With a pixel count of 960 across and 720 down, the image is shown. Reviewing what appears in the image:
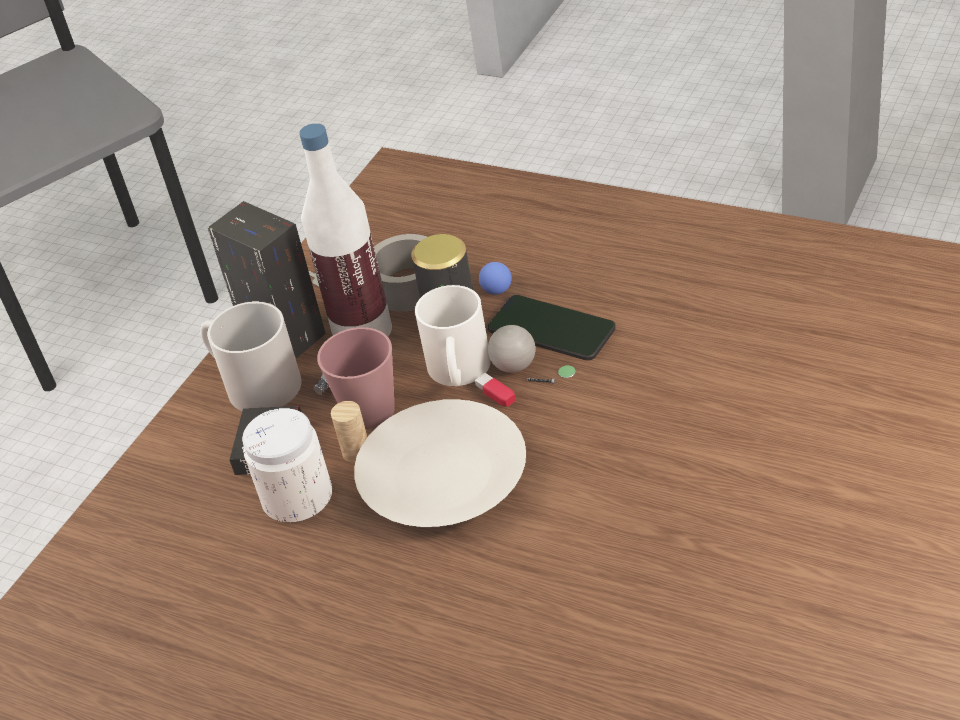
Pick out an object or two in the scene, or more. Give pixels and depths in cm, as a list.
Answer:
- cup (356,361): 169.9 cm
- cylinder (349,428): 161.1 cm

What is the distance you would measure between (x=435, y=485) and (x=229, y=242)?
389mm

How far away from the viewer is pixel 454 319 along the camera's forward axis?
1.747 meters

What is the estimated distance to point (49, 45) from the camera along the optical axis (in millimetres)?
3982

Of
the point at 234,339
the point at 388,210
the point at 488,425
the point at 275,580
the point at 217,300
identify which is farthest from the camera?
the point at 217,300

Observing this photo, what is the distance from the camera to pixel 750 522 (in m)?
1.506

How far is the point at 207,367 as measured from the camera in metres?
1.804

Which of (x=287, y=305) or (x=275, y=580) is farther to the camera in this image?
(x=287, y=305)

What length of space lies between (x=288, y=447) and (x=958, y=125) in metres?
2.139

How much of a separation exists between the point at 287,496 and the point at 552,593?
1.012 ft

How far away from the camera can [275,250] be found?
66.64 inches

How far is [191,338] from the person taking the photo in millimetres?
2962

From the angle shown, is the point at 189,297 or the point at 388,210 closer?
the point at 388,210

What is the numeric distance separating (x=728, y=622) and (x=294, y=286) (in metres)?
0.669

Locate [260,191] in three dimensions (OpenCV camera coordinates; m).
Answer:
(-0.507, -0.389, 3.321)

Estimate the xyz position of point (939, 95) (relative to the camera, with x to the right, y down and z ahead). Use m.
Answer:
(1.036, -0.597, 3.243)

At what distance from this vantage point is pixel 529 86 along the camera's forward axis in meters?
3.499

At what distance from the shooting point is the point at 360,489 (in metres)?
1.581
